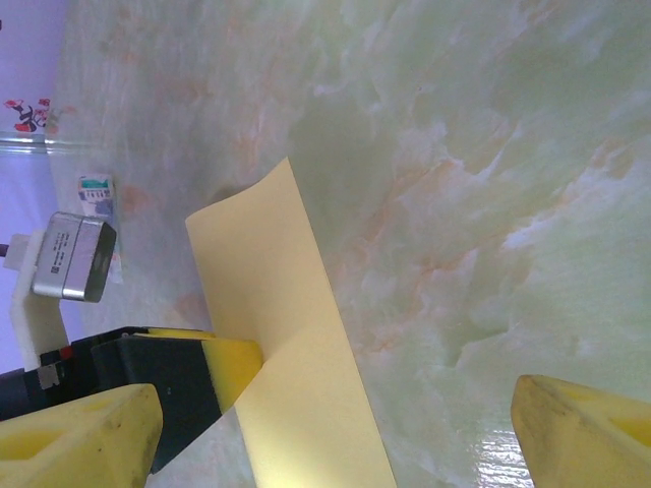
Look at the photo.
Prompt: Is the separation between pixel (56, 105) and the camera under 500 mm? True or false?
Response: false

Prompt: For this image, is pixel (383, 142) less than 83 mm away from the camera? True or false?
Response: false

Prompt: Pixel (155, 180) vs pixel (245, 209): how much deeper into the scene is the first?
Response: The gap is 100 mm.

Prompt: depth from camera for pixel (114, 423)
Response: Close to 76 mm.

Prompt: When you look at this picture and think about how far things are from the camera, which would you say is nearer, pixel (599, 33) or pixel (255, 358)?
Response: Closer: pixel (599, 33)

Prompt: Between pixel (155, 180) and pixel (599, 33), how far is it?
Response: Estimated: 322 mm.

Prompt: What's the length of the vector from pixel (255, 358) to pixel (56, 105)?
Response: 596 mm

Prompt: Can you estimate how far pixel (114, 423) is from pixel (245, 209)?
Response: approx 171 mm

